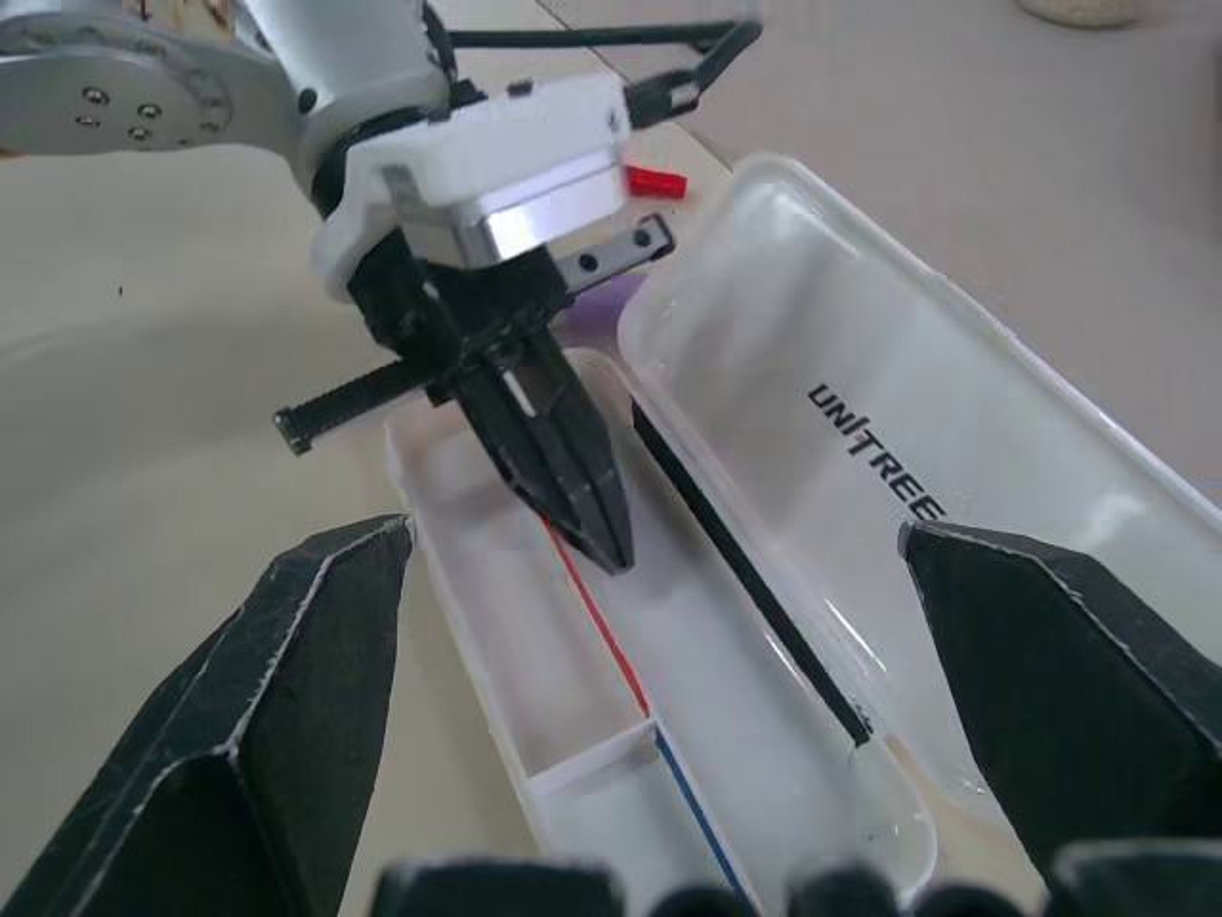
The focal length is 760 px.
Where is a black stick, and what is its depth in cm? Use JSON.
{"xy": [751, 575], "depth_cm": 23.1}
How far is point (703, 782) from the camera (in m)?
0.200
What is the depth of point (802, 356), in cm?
23.2
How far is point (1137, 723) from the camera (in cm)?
6.3
